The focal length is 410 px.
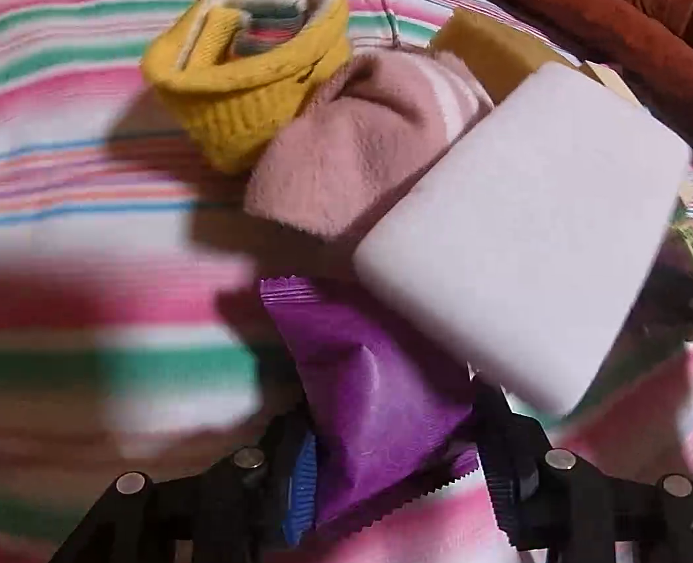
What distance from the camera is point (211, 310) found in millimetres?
119

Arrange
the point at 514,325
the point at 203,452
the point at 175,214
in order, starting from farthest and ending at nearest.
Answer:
the point at 175,214 → the point at 203,452 → the point at 514,325

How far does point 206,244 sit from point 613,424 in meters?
0.18

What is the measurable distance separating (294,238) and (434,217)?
59mm

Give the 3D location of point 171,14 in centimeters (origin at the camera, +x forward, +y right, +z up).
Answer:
(16.1, -9.5, 13.2)

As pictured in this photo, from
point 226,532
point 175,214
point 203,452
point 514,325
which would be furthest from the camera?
point 175,214

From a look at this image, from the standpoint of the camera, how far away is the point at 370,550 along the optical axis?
102 millimetres

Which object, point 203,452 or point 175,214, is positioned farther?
point 175,214

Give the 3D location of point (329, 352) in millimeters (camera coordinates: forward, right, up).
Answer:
(92, -4, -16)

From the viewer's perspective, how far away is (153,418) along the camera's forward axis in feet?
0.34

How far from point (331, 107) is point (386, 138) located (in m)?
0.02

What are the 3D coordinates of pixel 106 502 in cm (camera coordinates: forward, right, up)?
(6.1, -4.9, -4.3)

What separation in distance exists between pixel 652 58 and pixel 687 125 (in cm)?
13.3

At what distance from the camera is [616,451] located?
0.448 feet

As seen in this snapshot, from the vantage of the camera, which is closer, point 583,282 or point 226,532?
point 226,532

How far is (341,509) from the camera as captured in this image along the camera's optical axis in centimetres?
8.5

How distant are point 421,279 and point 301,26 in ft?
0.25

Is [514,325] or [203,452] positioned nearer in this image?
[514,325]

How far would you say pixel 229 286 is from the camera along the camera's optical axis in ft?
0.41

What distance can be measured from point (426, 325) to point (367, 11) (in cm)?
20.7

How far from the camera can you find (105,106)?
13.3 cm

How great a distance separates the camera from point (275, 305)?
9.5 cm

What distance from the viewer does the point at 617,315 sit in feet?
0.25
